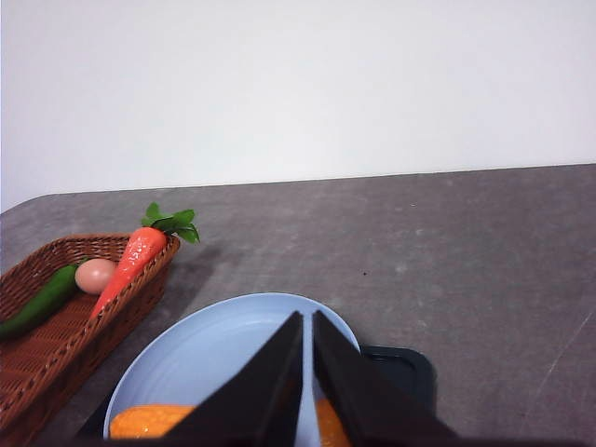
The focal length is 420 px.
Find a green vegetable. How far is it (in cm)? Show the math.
Position in the image: (37, 301)
Opposite edges: (36, 292), (54, 311)
Size in the image = √((54 - 36)² + (311 - 292)²) = 26 px
Actual size ≈ 3.0 cm
Distance from the camera = focal length · actual size / size in the image = 420 · 3.0 / 26 = 48.5 cm
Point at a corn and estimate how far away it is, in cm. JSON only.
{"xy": [140, 423], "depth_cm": 29.0}
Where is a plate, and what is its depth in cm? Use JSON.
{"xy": [213, 345], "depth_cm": 39.7}
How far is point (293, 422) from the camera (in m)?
0.098
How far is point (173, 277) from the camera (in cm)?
54.1
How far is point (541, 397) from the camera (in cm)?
30.1
